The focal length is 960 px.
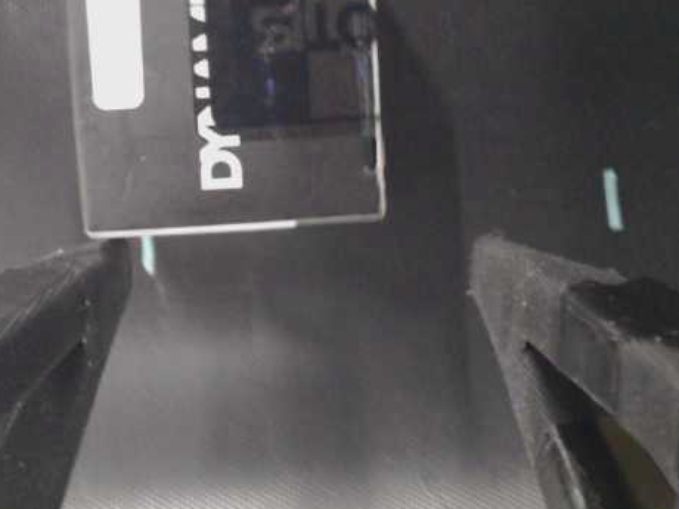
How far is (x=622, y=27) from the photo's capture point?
213 mm

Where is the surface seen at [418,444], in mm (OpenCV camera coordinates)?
(17, 41, 209)

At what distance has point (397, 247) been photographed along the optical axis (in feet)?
0.693

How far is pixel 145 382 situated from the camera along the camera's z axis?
0.678 ft

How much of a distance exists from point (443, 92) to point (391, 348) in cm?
5.7

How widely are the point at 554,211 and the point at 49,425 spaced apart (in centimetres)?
12.5

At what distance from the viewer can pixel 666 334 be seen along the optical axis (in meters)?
0.104

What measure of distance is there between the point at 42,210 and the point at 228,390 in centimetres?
5.6

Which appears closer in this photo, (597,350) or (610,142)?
(597,350)

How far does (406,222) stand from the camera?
0.211 m

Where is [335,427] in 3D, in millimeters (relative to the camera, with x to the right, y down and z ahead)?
(-1, 37, 209)

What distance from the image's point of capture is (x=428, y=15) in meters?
0.211

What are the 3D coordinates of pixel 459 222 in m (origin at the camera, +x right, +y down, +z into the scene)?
(0.026, -0.007, 0.211)

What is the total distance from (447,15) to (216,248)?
0.072 m

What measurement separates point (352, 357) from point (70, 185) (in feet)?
0.236

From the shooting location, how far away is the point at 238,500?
0.208 meters

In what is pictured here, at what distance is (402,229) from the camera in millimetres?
211

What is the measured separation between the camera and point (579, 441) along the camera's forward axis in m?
0.131

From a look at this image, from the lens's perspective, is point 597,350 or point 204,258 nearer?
point 597,350

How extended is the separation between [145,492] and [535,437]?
0.325 feet
